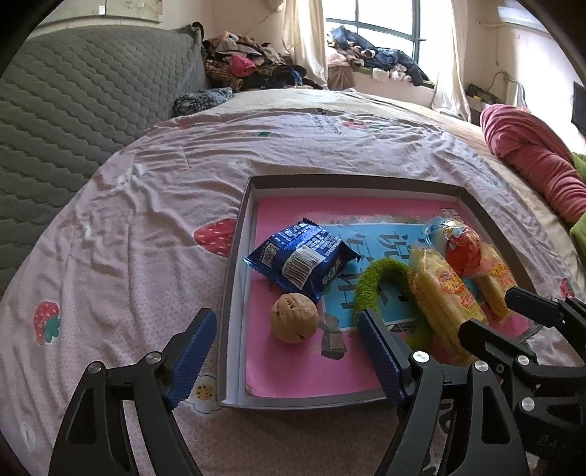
Between the pink strawberry-print bedsheet at (121, 234) and the walnut at (294, 318), the distance is 24.2 centimetres.
Measured in 3D, the distance from pixel (105, 287) to the blue foil snack packet at (302, 256) is 20.4 centimetres.
Of the two, the walnut at (294, 318) and pixel (217, 216), the farther is pixel (217, 216).
The front-to-back separation from the blue foil snack packet at (302, 256) back to the pink strawberry-print bedsheet at (121, 234) is 5.8 centimetres.
